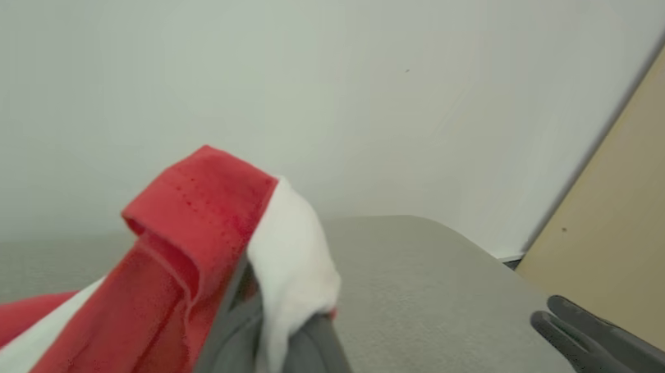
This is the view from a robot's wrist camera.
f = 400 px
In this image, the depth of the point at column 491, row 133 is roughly 930 millimeters.
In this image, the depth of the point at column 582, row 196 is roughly 1108 millimeters.
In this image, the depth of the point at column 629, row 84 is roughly 1102 millimeters.
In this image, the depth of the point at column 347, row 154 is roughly 710 millimeters.
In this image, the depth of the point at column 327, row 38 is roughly 583 millimeters.
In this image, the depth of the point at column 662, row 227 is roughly 928 millimeters.
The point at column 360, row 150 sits 724 millimeters from the camera.
